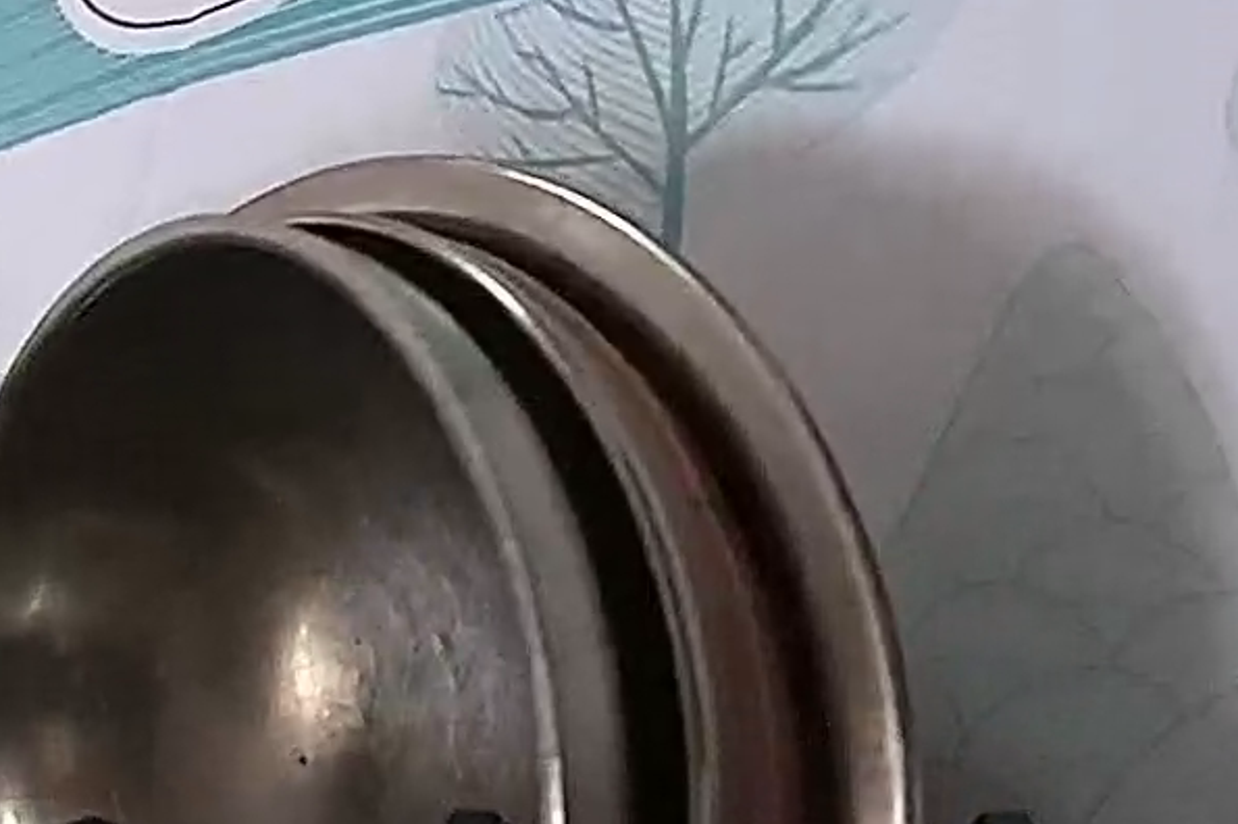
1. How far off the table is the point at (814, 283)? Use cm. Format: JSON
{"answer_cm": 0.0}
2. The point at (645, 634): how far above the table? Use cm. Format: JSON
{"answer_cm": 6.1}
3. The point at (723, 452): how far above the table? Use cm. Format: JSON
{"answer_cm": 5.0}
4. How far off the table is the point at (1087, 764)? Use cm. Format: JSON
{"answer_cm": 0.0}
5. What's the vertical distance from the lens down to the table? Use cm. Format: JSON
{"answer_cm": 15.4}
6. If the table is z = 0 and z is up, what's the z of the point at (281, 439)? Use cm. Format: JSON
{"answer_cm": 5.3}
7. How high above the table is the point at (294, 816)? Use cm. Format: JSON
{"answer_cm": 4.2}
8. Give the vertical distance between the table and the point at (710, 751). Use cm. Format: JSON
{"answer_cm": 6.0}
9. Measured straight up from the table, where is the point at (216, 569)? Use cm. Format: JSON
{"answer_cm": 5.0}
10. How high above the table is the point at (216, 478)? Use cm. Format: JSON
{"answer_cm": 5.3}
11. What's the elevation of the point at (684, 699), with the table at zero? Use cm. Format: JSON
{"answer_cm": 6.0}
